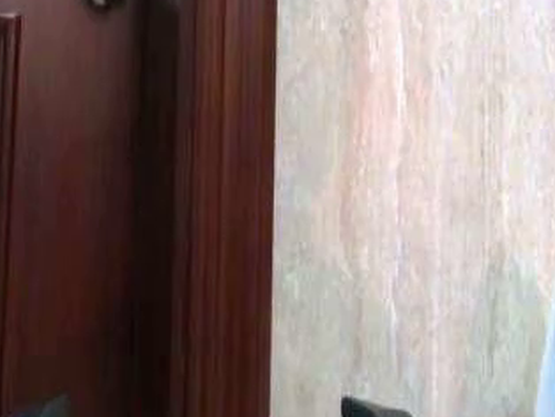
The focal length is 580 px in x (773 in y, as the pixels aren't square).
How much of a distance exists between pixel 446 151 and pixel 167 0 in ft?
0.924

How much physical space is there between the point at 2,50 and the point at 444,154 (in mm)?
413

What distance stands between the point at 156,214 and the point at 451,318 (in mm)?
284

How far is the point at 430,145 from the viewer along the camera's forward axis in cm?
57.0

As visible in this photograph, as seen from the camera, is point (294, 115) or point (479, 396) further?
point (479, 396)

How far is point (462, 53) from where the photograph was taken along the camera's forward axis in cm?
59.6

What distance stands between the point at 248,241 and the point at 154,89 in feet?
0.466

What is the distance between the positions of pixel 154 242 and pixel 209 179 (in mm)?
73

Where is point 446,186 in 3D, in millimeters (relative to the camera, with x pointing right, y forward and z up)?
(156, 575, 16)

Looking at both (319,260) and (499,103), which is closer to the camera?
(319,260)

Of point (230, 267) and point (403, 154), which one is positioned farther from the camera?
point (403, 154)

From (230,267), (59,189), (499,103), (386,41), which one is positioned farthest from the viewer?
(499,103)

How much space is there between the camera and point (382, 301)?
532 mm

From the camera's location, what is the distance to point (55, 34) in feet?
1.640

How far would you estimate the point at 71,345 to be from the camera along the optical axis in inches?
19.35

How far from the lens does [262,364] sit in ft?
1.473

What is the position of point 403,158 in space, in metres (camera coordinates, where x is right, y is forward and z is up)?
(0.113, 0.554, 0.035)

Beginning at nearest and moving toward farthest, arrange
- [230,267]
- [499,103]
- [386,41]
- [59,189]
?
[230,267] → [59,189] → [386,41] → [499,103]

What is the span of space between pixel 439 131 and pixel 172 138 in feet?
0.843

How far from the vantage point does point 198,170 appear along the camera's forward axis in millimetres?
450

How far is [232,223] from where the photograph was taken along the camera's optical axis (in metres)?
0.449

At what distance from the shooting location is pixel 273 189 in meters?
0.465

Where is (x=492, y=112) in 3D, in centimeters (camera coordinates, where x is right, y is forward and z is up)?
(20.7, 61.0, 7.1)
